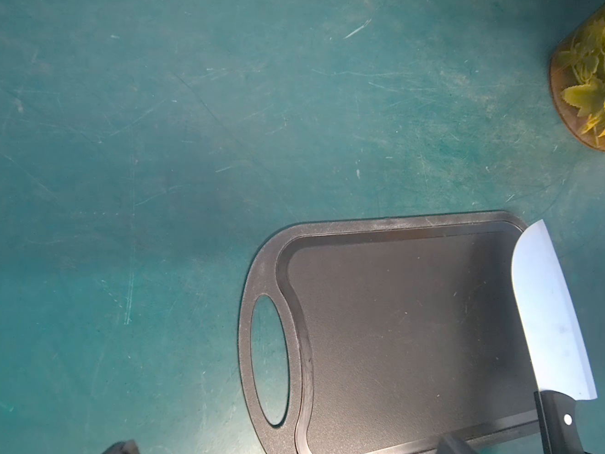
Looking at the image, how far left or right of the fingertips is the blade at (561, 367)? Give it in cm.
22.7 to the right
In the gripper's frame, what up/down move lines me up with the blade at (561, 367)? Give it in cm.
10.1 down
